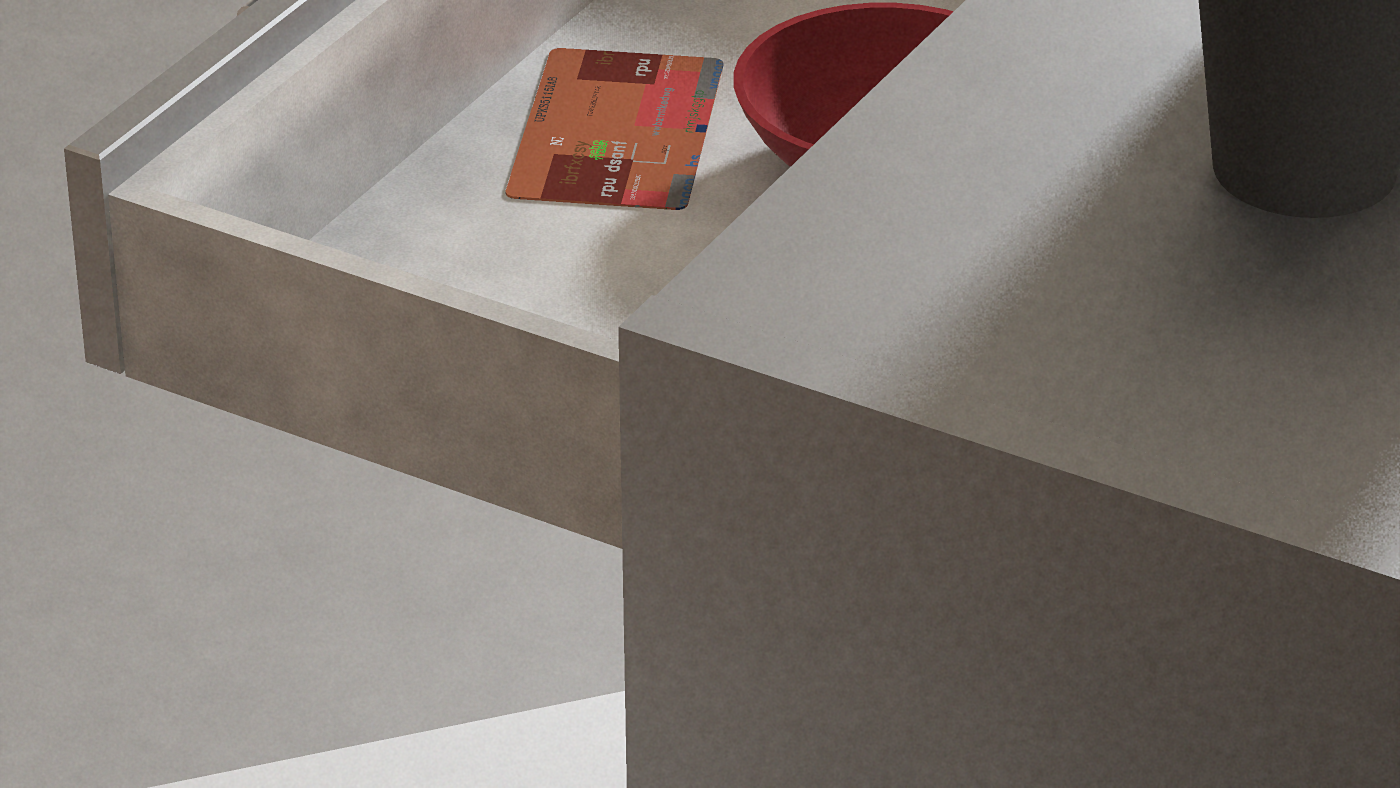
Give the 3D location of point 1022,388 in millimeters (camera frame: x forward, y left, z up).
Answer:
(1064, -77, 1)

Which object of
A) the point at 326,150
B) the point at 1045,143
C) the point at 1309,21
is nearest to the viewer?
the point at 1309,21

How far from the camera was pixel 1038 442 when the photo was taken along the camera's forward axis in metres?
1.04

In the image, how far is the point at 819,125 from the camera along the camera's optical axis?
4.341ft

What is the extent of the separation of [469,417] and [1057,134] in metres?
0.17

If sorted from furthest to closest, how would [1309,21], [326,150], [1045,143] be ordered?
[326,150], [1045,143], [1309,21]

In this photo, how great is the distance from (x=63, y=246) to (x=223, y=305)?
6.897 feet

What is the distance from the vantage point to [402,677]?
2850 millimetres

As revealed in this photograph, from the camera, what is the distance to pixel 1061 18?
120.9 centimetres

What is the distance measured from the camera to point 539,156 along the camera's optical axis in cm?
131.6

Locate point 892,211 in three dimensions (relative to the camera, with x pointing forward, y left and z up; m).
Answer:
(1.129, -0.049, 0.046)

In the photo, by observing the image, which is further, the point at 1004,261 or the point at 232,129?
the point at 232,129

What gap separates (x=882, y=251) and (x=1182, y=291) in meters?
0.08

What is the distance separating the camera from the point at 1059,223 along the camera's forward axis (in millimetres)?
1124

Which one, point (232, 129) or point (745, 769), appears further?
point (232, 129)

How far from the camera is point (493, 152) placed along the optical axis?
1319mm

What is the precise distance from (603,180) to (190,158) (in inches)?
5.70

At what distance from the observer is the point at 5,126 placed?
3406 mm

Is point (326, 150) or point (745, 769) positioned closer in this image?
point (745, 769)

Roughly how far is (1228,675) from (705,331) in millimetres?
153

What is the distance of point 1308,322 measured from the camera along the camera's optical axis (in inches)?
42.80

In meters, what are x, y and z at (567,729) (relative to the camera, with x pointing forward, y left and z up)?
(1.703, 0.051, -0.129)

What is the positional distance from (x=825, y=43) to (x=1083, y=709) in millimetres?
322
